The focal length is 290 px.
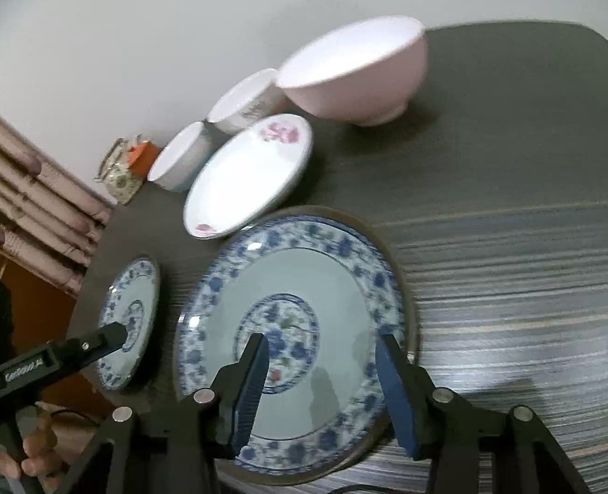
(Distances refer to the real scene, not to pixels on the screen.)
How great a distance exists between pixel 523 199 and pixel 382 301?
12.1 cm

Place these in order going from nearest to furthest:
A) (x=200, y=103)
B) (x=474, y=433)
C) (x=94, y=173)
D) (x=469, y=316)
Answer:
(x=474, y=433)
(x=469, y=316)
(x=200, y=103)
(x=94, y=173)

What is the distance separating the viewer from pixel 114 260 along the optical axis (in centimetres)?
48.6

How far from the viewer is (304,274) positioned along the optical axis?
0.20 metres

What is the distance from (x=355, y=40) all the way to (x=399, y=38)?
0.05 meters

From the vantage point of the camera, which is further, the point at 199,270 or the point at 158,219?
the point at 158,219

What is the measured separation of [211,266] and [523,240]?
0.24m

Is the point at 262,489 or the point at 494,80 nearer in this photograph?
the point at 262,489

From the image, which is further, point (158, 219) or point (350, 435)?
point (158, 219)

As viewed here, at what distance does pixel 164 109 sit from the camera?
577 millimetres

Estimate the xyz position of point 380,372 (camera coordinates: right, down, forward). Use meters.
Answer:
(0.029, 0.048, 0.100)

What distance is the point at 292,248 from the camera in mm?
217

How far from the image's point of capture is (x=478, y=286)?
142 mm

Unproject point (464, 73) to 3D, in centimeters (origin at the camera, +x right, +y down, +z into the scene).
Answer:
(17.5, -20.0, 24.0)

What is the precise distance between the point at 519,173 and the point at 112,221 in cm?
83.6

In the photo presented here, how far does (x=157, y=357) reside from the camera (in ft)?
0.86

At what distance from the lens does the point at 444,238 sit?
0.555 ft

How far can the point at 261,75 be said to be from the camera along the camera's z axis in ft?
1.20

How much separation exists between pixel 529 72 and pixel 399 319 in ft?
1.01

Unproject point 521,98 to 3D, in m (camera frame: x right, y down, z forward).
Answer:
(0.202, -0.147, 0.185)

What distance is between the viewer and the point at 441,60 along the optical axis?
274 millimetres

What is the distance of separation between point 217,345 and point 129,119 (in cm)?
70.2

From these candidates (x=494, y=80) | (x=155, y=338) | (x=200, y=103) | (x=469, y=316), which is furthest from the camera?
(x=200, y=103)
